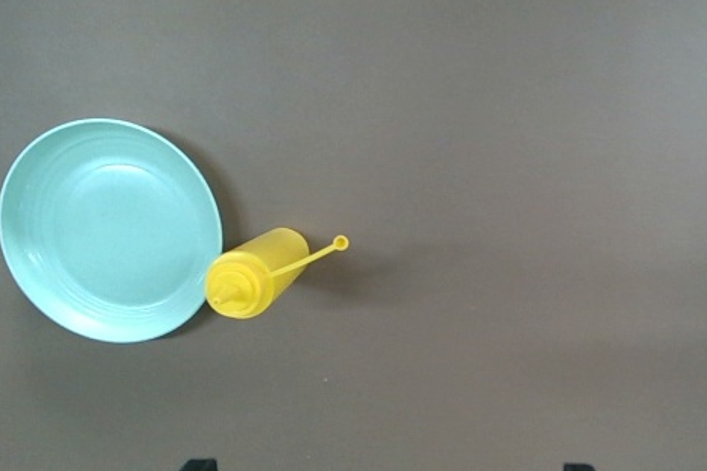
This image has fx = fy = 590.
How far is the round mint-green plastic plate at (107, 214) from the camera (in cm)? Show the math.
Real size ≈ 19.7 cm
Opposite edges: (71, 329), (144, 128)
Size in the image = √((144 − 71)² + (329 − 128)²) = 214 px
Depth = focal length × real size ÷ size in the image = 590 × 19.7 ÷ 214 = 54.3 cm
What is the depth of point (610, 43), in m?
0.503
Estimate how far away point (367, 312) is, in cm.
54.9
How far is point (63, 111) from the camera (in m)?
0.518
